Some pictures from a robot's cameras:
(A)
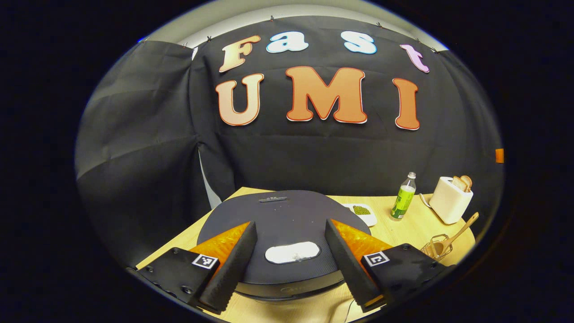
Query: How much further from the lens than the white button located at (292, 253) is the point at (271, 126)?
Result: 54.4 cm, approximately.
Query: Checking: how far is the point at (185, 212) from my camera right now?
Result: Around 74.3 cm.
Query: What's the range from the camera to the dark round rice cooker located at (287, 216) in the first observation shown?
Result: Close to 19.3 cm.
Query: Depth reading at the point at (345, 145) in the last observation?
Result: 60.1 cm from the camera.
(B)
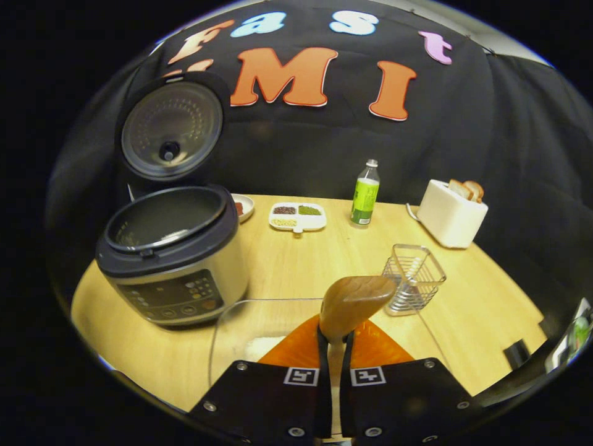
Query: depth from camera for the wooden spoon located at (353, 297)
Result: Its depth is about 8.2 cm.
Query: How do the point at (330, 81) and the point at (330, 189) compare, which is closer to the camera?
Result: Looks like the point at (330, 81).
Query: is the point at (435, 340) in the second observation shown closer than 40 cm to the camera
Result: Yes
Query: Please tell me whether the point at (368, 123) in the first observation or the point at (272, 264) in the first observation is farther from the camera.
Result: The point at (368, 123) in the first observation is deeper.
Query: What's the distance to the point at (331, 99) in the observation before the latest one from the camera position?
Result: Roughly 54.1 cm.
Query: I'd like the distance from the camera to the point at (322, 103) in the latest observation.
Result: The point at (322, 103) in the latest observation sits about 55.7 cm away.
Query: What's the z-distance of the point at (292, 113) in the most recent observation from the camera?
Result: Estimated at 58.5 cm.
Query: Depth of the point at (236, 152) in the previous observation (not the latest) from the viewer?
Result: It's about 80.1 cm away.
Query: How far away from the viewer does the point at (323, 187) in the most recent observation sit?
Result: 74.5 cm, roughly.
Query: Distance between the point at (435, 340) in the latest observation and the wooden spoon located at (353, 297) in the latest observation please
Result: Around 27.6 cm, point to point.
